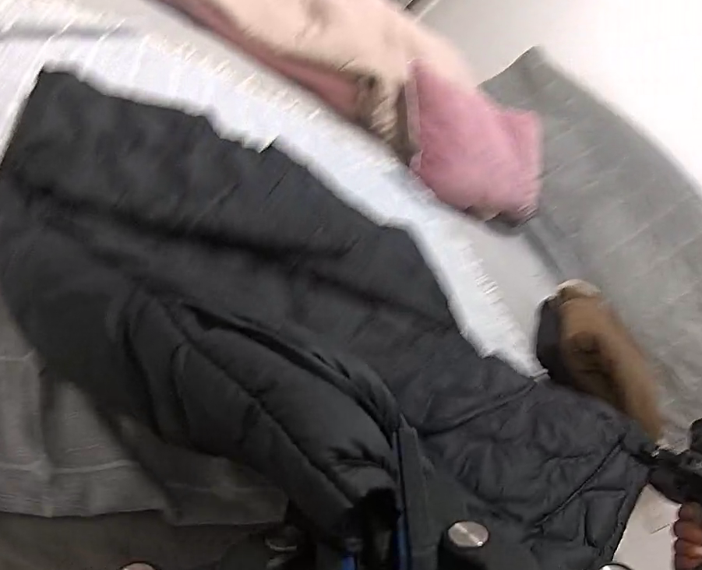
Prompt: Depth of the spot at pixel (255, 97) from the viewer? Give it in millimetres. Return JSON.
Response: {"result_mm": 842}

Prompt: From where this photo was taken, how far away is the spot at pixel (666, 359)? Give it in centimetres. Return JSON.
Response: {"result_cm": 127.8}

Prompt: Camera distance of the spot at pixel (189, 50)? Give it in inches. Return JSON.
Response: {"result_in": 31.4}

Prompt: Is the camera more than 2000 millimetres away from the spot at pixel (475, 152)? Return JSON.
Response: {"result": false}

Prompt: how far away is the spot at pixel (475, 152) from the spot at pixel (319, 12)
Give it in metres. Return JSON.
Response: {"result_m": 0.550}

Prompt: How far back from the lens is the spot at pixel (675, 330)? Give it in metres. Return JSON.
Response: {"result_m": 1.282}

